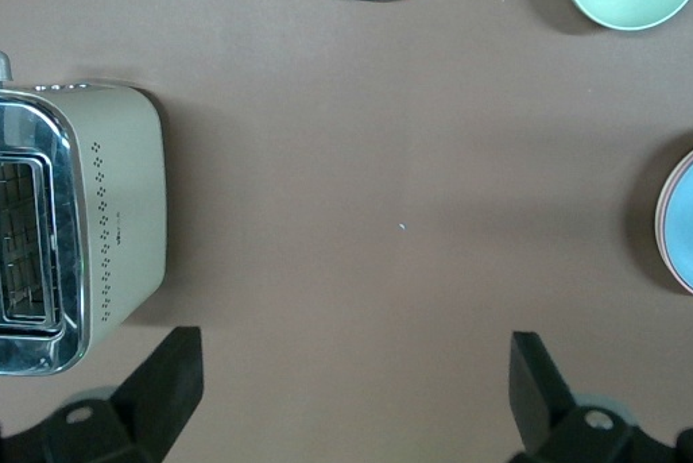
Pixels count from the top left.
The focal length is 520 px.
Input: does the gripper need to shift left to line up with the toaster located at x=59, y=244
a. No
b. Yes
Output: b
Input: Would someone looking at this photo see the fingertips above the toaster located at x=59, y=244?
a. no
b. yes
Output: a
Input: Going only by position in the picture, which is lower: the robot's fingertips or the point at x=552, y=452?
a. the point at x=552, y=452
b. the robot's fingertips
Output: a
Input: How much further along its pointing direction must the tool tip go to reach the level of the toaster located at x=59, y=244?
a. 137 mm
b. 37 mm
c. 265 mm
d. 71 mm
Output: c
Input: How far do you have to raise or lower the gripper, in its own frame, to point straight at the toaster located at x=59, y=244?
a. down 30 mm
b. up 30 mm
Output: a
